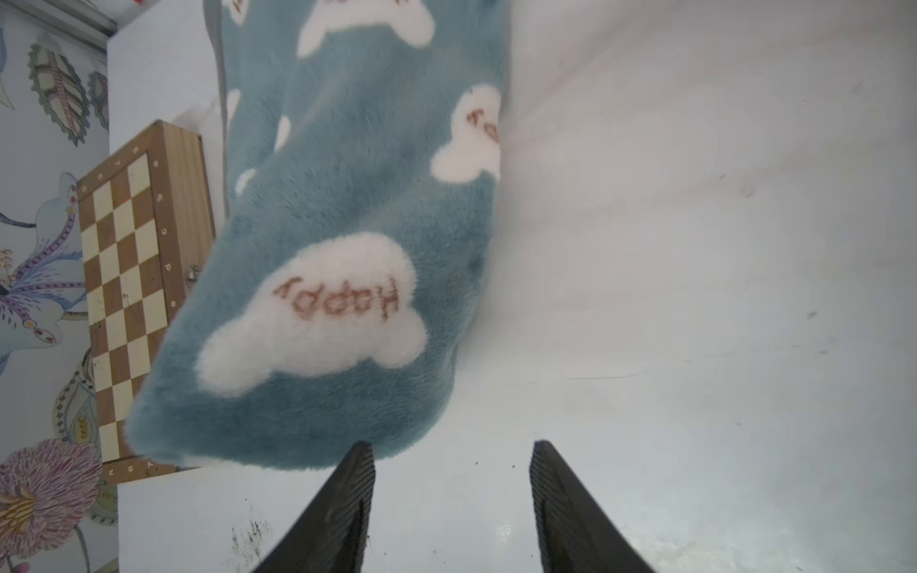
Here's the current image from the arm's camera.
Which way is the wooden chessboard at (x=129, y=277) from the gripper, left or right? left
Along the gripper's pointing direction, would the wooden chessboard at (x=129, y=277) lie beyond a 400 millimetres advance? nope
